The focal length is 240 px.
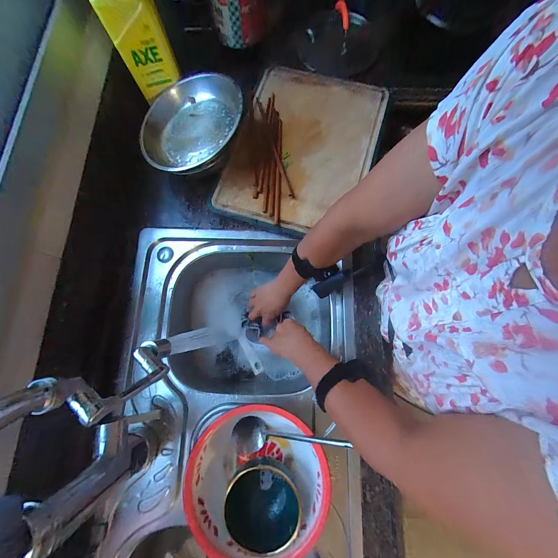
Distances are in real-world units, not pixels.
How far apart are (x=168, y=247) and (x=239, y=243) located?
0.14 m

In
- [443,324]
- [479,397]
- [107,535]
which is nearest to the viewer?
[479,397]

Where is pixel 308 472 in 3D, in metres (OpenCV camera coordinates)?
(0.048, 0.312, 0.392)

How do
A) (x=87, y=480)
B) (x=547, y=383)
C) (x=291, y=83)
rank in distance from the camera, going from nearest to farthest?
(x=547, y=383) < (x=87, y=480) < (x=291, y=83)

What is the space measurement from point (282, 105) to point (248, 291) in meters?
0.42

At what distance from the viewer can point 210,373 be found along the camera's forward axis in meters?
0.54

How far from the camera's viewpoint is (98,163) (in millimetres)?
433

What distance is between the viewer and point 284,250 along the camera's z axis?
507mm

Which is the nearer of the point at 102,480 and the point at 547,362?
the point at 547,362

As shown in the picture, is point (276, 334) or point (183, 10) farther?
point (183, 10)

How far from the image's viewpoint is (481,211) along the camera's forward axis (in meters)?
0.19

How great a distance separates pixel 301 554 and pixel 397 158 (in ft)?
1.72

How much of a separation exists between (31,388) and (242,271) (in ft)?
1.49

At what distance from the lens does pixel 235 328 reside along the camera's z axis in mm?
578

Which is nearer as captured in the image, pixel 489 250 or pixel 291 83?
pixel 489 250

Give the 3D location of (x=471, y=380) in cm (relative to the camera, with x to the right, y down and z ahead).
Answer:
(15.0, 7.9, 19.0)

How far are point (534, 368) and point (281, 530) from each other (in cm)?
39.9

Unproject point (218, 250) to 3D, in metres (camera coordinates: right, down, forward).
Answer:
(-0.127, -0.059, 0.506)

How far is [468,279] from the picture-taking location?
21.4 centimetres

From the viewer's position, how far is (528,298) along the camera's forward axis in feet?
0.53

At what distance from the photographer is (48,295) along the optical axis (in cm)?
43.5

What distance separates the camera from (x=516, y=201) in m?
0.17

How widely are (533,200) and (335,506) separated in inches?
19.50
